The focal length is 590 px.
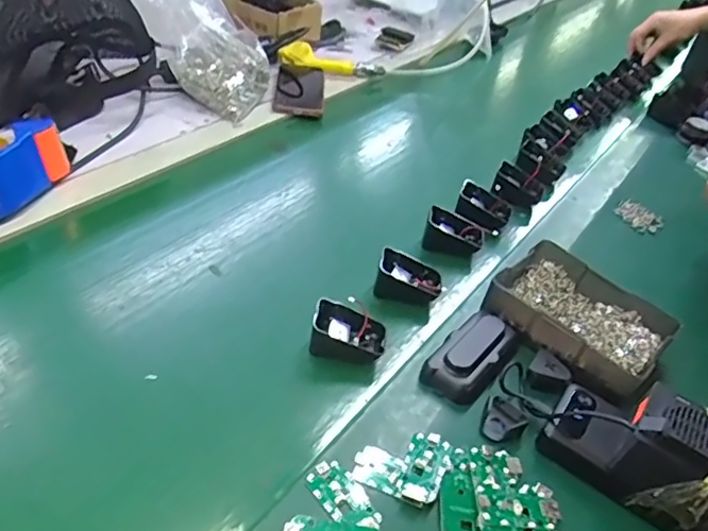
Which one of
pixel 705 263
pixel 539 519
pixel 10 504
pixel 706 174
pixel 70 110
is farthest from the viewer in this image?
pixel 706 174

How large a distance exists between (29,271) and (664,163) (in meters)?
0.94

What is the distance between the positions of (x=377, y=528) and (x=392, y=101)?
0.86m

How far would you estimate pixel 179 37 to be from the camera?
88.2cm

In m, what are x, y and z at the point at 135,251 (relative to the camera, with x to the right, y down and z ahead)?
(-0.232, -0.014, 0.625)

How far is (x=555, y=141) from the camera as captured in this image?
2.984 ft

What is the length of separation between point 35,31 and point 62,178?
11.08 inches

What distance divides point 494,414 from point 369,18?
106.1 cm

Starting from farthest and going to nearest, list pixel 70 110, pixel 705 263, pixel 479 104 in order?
pixel 479 104 → pixel 70 110 → pixel 705 263

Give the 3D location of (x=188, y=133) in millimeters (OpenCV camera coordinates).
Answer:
(-227, -180, 819)

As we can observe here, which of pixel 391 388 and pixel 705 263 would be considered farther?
pixel 705 263

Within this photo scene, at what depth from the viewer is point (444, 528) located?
1.335 feet

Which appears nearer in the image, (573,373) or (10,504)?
(573,373)

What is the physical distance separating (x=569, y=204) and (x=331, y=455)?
52.6cm

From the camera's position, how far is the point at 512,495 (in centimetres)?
43.1

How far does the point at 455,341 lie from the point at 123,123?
1.848 feet

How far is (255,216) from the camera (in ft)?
2.29

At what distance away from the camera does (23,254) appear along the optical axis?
68.3 centimetres

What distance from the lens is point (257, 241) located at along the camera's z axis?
2.156ft

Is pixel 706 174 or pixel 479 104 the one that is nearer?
pixel 706 174

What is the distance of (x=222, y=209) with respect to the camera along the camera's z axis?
706mm

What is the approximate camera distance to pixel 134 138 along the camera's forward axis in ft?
2.59

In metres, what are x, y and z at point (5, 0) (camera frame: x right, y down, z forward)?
(-0.430, -0.325, 0.744)
